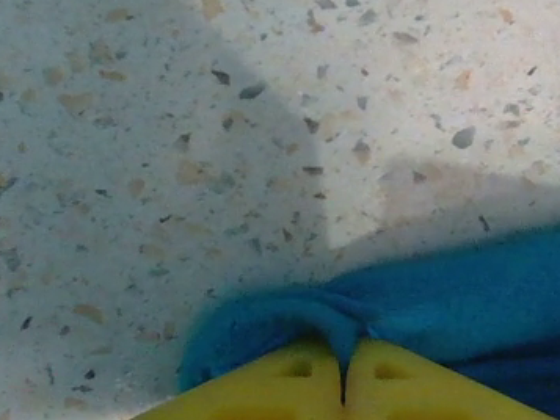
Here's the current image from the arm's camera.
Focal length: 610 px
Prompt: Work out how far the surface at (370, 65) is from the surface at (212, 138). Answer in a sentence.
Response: In the real scene, the surface at (370, 65) and the surface at (212, 138) are separated by 2.4 cm, point to point.

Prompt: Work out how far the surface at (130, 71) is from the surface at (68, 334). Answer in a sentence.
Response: In the real scene, the surface at (130, 71) and the surface at (68, 334) are separated by 3.9 cm, point to point.

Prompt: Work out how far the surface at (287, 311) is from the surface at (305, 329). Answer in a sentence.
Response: In the real scene, the surface at (287, 311) and the surface at (305, 329) are separated by 0.4 cm, point to point.

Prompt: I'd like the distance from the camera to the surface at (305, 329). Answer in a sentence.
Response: Relative to the camera, the surface at (305, 329) sits at a depth of 9.2 cm.

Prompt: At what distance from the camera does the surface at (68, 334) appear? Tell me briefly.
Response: The scene depth at the surface at (68, 334) is 9.1 cm.

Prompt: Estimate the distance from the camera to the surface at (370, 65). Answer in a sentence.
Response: In this image, the depth of the surface at (370, 65) is roughly 8.1 cm.

